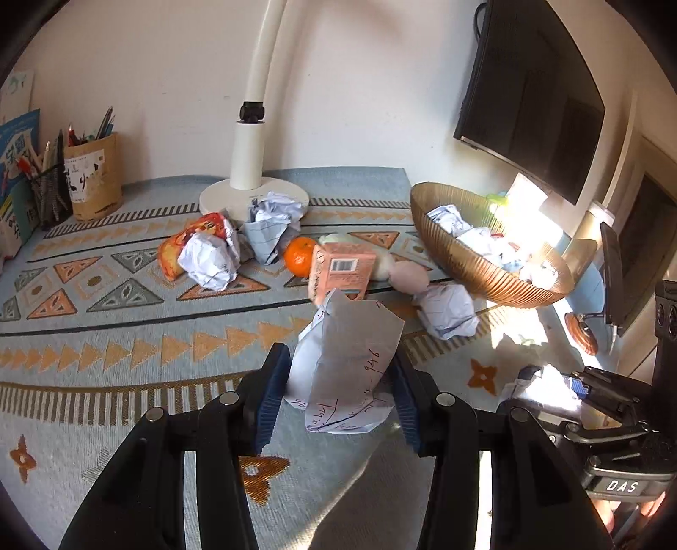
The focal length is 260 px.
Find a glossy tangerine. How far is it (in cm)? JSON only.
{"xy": [301, 256], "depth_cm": 23.4}
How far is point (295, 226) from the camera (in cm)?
25.5
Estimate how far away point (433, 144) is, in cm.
48.7
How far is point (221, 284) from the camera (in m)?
0.205
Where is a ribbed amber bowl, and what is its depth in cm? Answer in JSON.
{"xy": [508, 288], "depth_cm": 21.2}
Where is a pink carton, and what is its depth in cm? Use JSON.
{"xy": [343, 271], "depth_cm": 20.2}
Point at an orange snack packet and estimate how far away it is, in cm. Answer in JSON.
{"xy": [174, 254], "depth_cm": 20.7}
